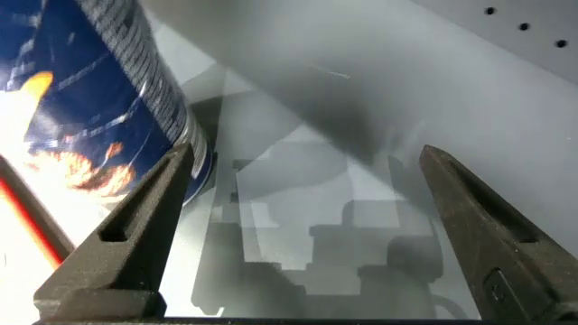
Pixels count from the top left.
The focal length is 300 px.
- Less than 0.082 meters between the lens and the spot at (81,230)?
= No.
- Need depth of the spot at (226,190) from the camera. I need it in meters.
= 0.173
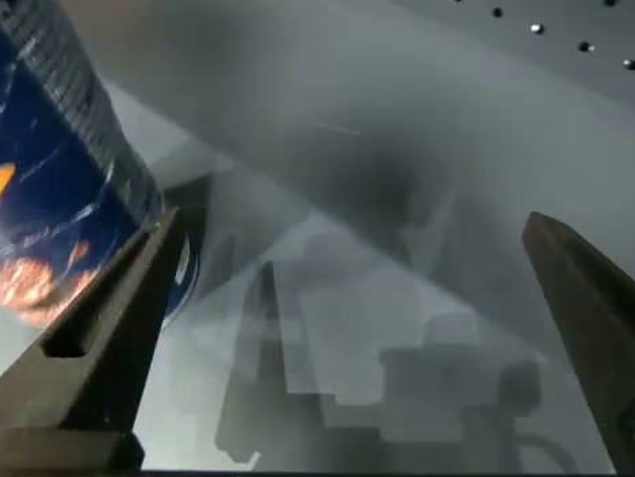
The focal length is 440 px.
- Less than 0.3 meters between the lens and the spot at (421,350)?
= Yes.
- Need depth of the spot at (56,115) from the camera. I need it in meters.
= 0.109
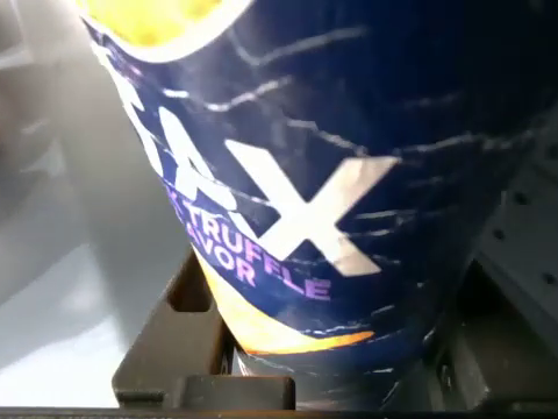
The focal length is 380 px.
- Less than 0.08 meters between the lens and the spot at (529,231)?
= No.
- Need depth of the spot at (7,238) from the camera. I need it in meters.
= 0.209
